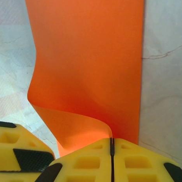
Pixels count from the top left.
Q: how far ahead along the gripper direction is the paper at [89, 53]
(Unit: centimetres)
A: The paper at [89, 53] is 2.0 centimetres ahead.
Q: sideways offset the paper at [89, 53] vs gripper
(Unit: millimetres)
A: Best guess: 14 millimetres to the left.
